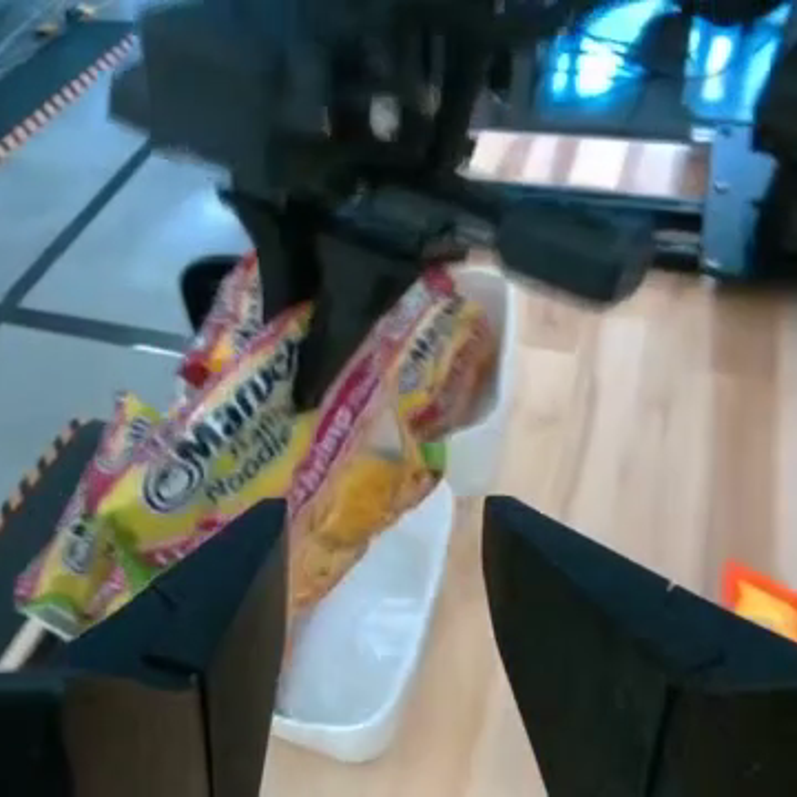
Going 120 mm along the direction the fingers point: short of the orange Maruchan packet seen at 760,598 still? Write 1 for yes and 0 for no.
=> 1
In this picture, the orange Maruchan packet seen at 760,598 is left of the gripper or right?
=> right
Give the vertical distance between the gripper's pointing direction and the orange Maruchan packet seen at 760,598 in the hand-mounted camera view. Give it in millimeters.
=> 148 down
